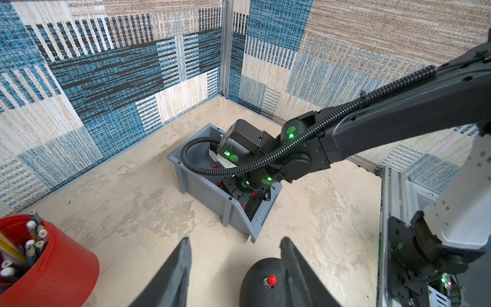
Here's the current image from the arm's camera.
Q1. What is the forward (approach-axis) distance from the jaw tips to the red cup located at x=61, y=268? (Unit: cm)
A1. Around 8.1 cm forward.

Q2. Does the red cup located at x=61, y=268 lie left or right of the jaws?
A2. Hmm, left.

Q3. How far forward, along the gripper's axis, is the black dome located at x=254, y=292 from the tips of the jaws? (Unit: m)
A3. 0.075 m from the fingertips.

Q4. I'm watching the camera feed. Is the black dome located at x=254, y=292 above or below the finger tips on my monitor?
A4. In the image, the black dome located at x=254, y=292 is below the finger tips.

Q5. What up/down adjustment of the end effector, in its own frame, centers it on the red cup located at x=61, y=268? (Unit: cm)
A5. It's 15.9 cm down in the gripper's frame.

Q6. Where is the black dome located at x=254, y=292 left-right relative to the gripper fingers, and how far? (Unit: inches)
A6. 1.0 in to the right or so.

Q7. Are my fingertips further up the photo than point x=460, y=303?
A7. Yes.

